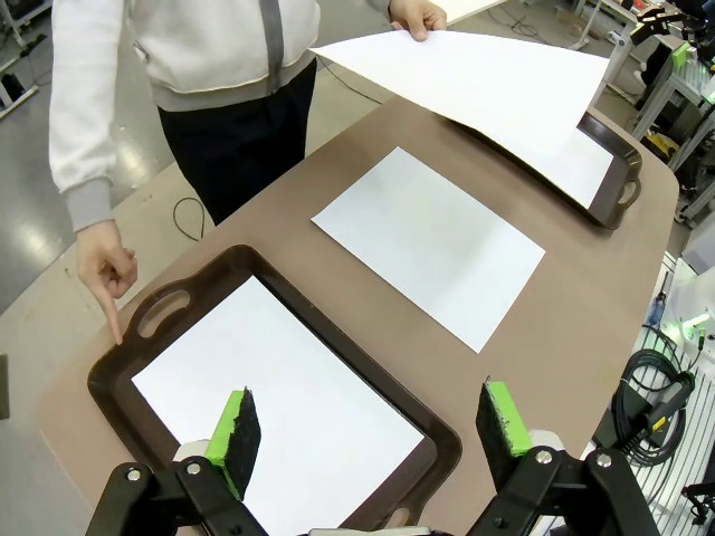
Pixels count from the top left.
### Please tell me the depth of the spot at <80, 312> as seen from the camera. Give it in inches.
Approximately 53.6 in.

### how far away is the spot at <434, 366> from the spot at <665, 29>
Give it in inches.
Approximately 24.1 in.

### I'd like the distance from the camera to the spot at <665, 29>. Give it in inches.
Approximately 15.4 in.

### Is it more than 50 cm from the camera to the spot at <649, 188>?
Yes.

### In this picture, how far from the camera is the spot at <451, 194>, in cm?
Approximately 61.4 cm.

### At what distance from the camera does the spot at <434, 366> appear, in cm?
Approximately 49.0 cm.

